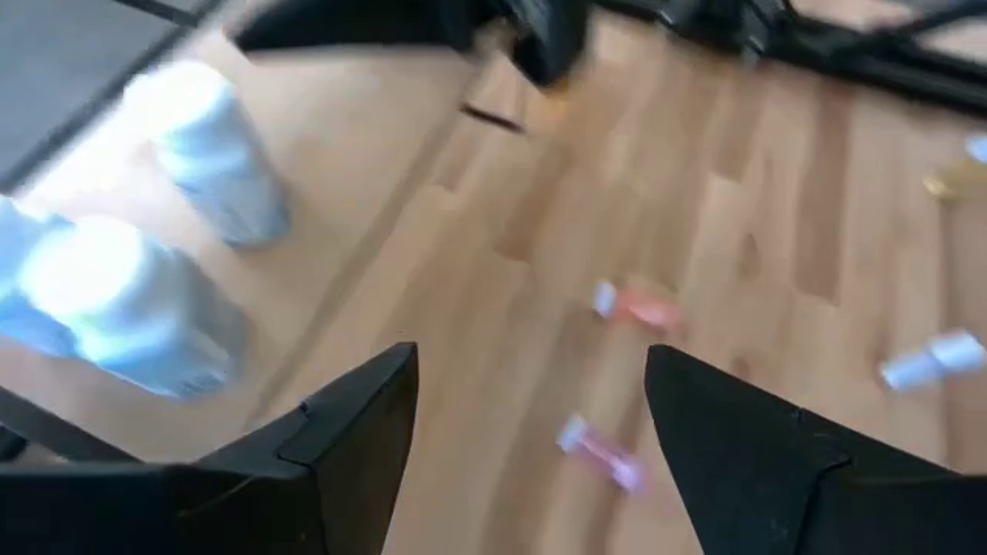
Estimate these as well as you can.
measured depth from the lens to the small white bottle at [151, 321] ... 18.2 centimeters.
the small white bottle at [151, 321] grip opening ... 5.3 centimeters.
